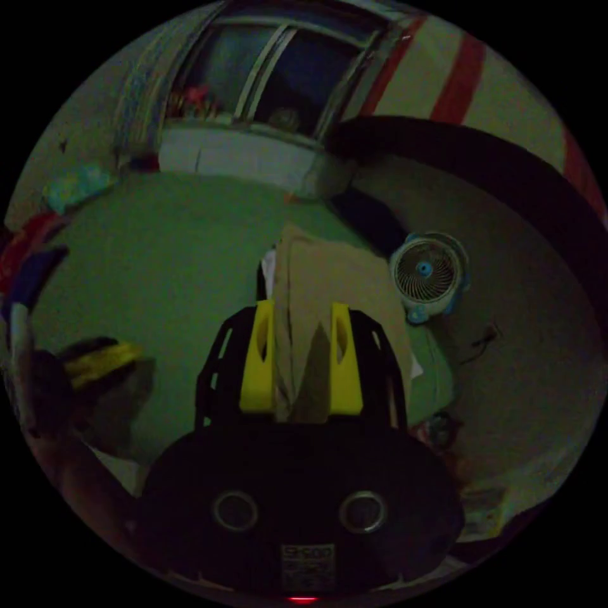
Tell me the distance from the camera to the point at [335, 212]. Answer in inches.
55.4 inches

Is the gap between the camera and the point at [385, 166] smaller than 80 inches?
yep

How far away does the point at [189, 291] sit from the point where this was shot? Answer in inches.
16.5 inches

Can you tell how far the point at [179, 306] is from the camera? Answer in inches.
15.0 inches

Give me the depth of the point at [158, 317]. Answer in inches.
13.4 inches

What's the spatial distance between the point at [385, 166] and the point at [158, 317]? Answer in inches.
72.6 inches

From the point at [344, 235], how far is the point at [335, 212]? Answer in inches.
19.0 inches

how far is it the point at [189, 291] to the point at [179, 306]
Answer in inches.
2.2 inches

